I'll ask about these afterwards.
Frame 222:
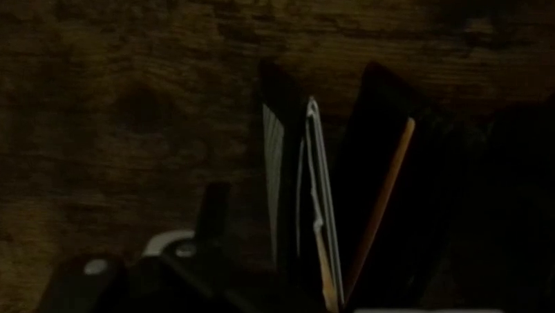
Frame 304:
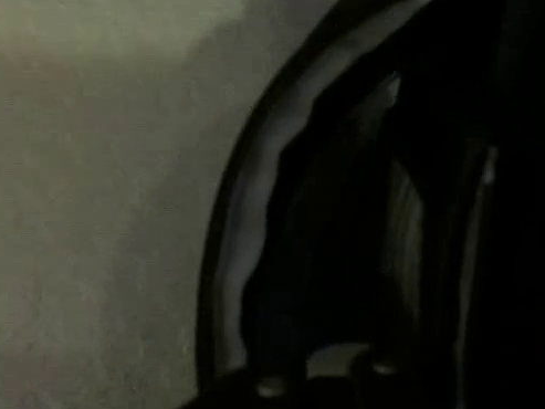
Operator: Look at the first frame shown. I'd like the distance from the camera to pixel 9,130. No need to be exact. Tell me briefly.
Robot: Maybe 273 mm.
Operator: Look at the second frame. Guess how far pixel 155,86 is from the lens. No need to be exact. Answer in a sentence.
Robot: That's 330 mm.
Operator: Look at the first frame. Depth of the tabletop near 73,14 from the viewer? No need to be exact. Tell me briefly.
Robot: Maybe 246 mm.
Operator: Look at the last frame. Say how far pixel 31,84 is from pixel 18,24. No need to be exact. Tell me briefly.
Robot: About 34 mm, straight-line.
